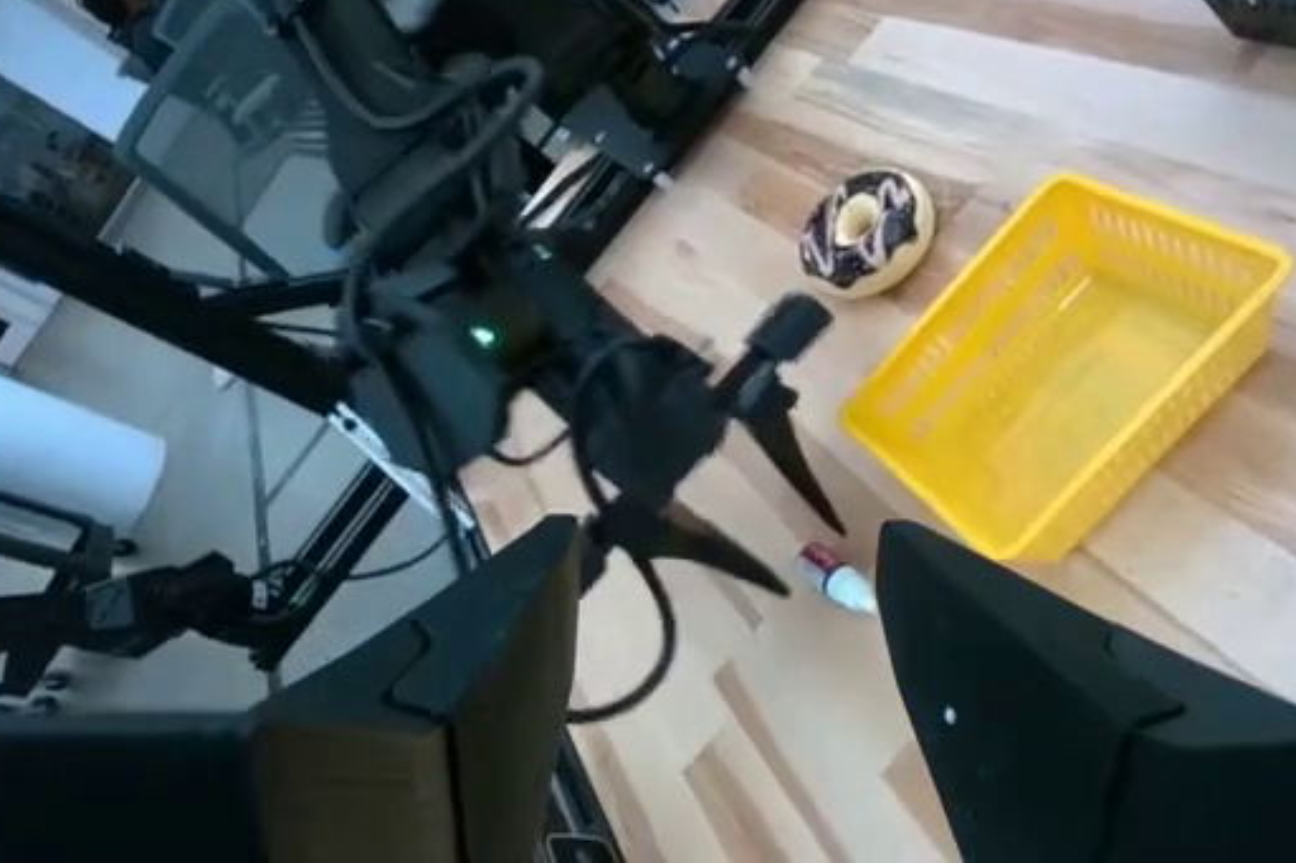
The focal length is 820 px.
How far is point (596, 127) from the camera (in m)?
0.759
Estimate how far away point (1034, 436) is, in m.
0.385
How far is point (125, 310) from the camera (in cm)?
56.7
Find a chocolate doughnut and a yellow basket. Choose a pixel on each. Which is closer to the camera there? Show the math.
Chocolate doughnut: pixel (869, 229), depth ≈ 48.0 cm
Yellow basket: pixel (1094, 330), depth ≈ 38.7 cm
Depths: 38.7 < 48.0
Closer to the camera: yellow basket
